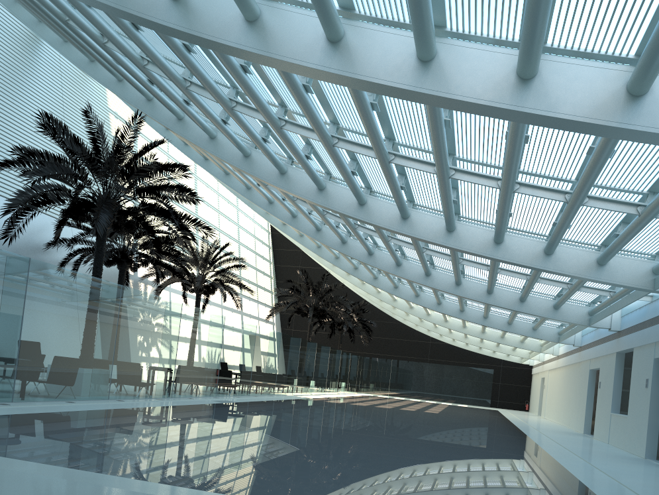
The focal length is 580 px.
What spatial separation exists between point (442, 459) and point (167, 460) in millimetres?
4581

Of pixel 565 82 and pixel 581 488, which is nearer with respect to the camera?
pixel 565 82

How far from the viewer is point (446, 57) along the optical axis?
19.5ft

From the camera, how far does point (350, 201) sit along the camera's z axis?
40.8 ft

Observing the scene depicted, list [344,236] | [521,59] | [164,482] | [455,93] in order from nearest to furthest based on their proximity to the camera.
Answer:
[164,482], [521,59], [455,93], [344,236]

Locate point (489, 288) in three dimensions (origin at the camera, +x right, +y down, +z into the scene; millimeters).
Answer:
(4525, 1165, 16443)

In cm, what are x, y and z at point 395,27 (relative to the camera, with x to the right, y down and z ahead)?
(67, -217, 632)

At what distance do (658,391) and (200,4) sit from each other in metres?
12.0

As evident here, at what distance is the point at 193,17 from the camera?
6.75 meters

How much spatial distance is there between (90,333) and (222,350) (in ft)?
22.0

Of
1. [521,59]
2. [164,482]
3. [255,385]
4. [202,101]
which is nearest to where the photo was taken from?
[164,482]

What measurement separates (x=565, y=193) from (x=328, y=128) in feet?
12.2

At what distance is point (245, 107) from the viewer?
10.1 m

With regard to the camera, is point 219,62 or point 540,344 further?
point 540,344

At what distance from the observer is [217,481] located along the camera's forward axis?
212 inches

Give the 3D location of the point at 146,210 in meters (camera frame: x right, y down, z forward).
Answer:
(-4.40, -0.86, 14.31)

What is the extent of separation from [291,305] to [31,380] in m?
21.2

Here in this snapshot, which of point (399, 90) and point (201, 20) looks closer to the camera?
point (399, 90)

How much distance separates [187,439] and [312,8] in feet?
18.9

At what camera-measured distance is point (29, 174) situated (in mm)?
12395

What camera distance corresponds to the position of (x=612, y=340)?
1697cm

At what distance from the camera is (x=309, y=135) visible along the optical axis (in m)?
9.73

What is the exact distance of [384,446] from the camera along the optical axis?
386 inches
